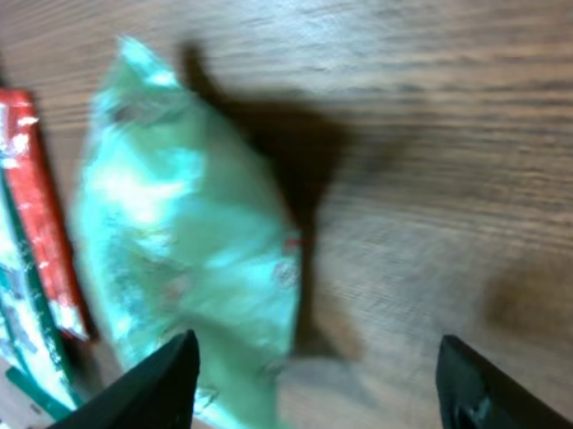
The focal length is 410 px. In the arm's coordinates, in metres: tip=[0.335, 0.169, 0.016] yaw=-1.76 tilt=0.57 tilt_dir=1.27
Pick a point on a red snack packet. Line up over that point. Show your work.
Red snack packet: at (12, 104)
Where the gripper would land: (373, 293)
Error right in the image ≈ -0.196 m
Error up in the image ≈ 0.039 m
Image right, in the arm's axes = (cos(yaw), sin(yaw)) = (cos(-1.76), sin(-1.76)) = (-0.188, -0.982)
Image up, in the arm's axes = (-sin(yaw), cos(yaw)) = (0.982, -0.188)
Move = error right × image right + error up × image up = -0.196 × (-0.188, -0.982) + 0.039 × (0.982, -0.188) = (0.075, 0.185) m
New position = tip + move = (0.335, 0.169) + (0.075, 0.185) = (0.410, 0.354) m
Length of the move = √(0.075² + 0.185²) = 0.200 m
Already lined up (within 0.02 m)? 0.200 ≥ 0.02, so no
